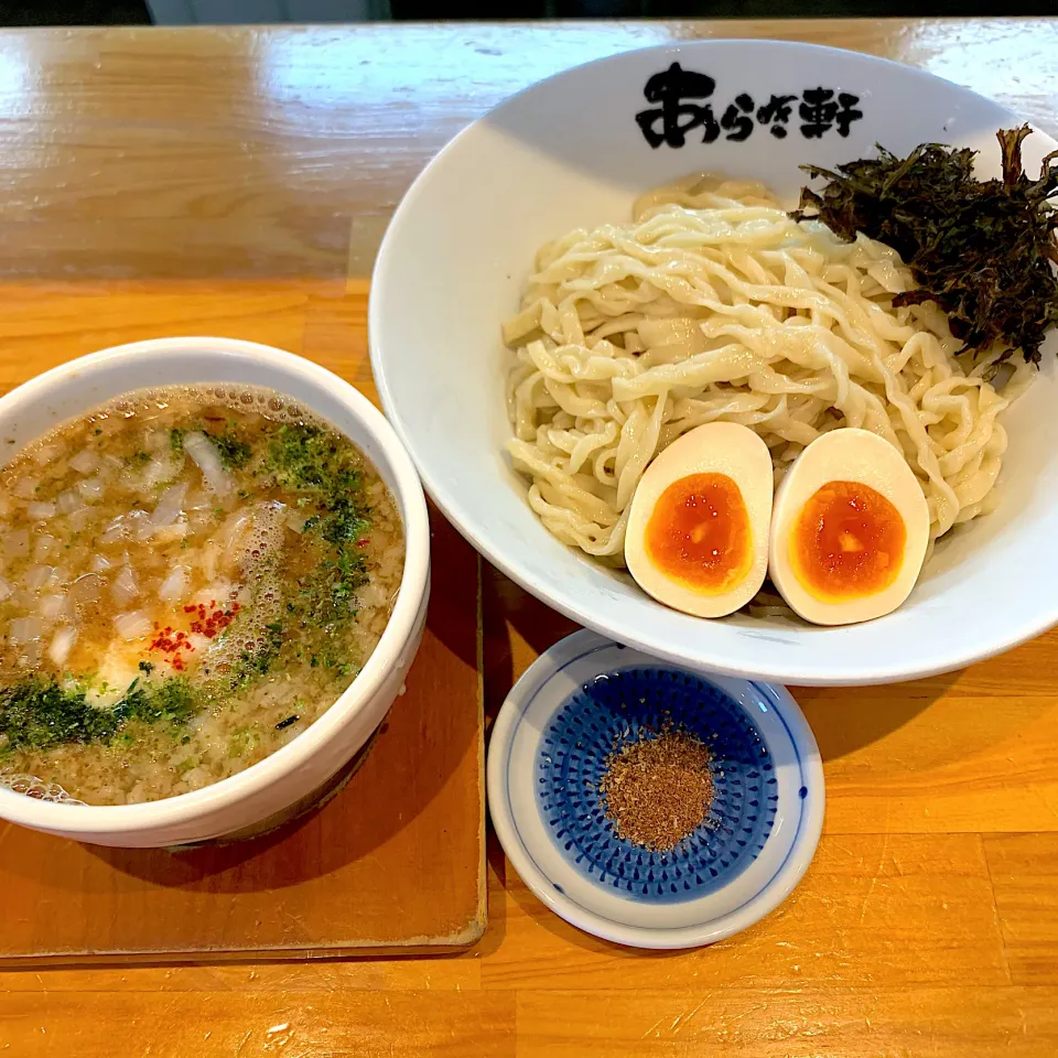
How far is the small blue and white dish at pixel x=580, y=830 from me, looking through this camera? Tell me briefly.
Depth: 33.7 cm.

Estimate how far from the lens the chopped white onion in soup at pixel x=208, y=463 is. Tell me briefly.
It's roughly 32.6 cm from the lens.

How long is the chopped white onion in soup at pixel x=208, y=463? Tell me briefly.
I'd put the chopped white onion in soup at pixel x=208, y=463 at 2.0 cm.

Give your best guess for how wide the halved soft-boiled egg at pixel x=702, y=521 is. Tell me briefly.
Around 4.1 cm, I'd say.

How far should the jaws open to grab the small blue and white dish at pixel x=580, y=830? Tell me briefly.
9.7 cm, roughly.

camera to the halved soft-boiled egg at pixel x=702, y=521 distance pls
Tell me briefly.
It's roughly 34.8 cm from the lens.

